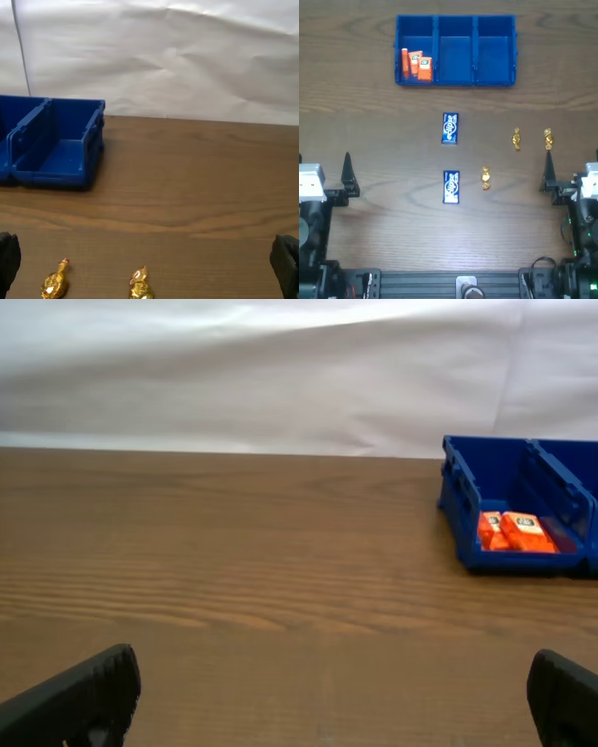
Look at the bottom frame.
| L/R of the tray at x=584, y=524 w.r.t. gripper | Right. |
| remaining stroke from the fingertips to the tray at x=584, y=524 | 25 cm. |
